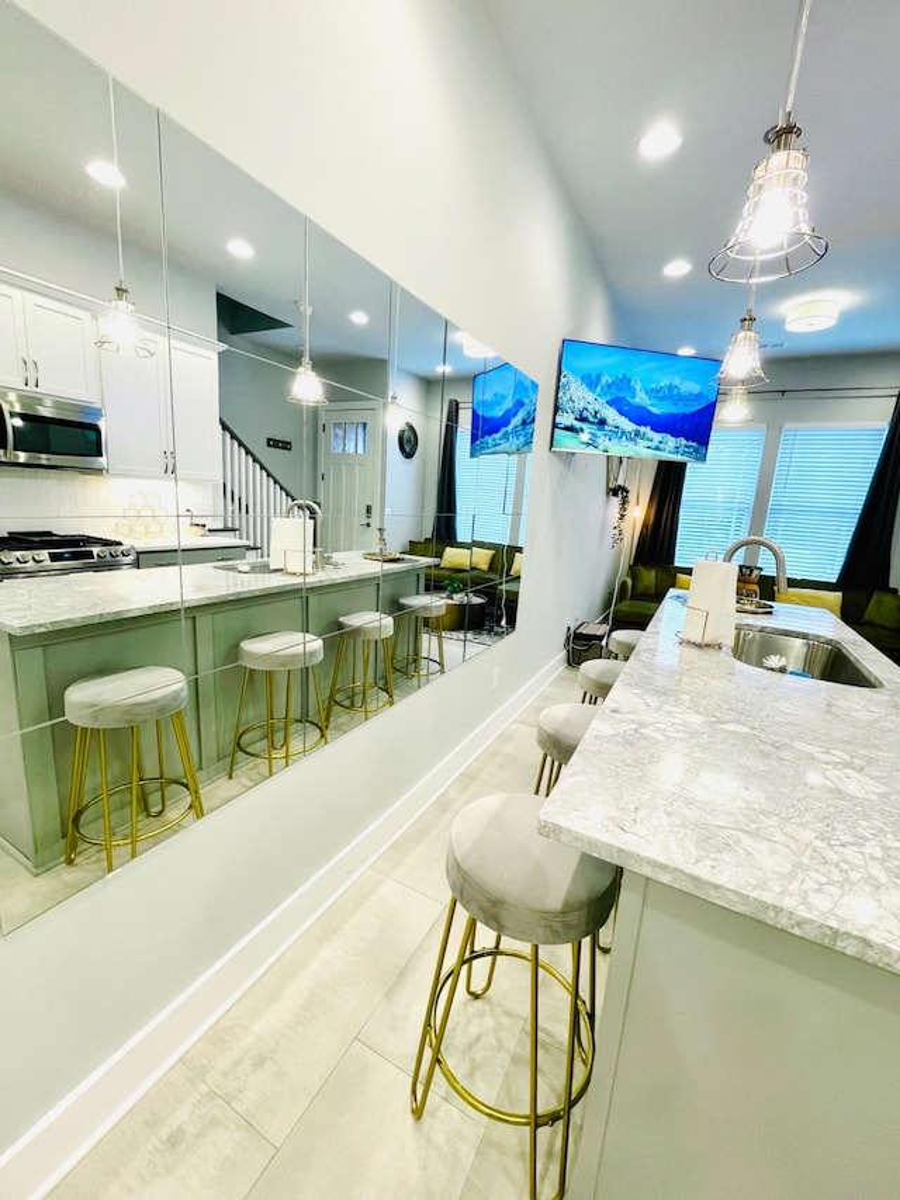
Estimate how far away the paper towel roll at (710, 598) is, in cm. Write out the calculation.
Edges: (717, 560), (706, 647)
Actual size ≈ 31.4 cm
Size in pixels = √((717 − 706)² + (647 − 560)²) = 88 px
Focal length ≈ 470 px
Depth = focal length × actual size / size in pixels = 470 × 31.4 / 88 = 167.7 cm
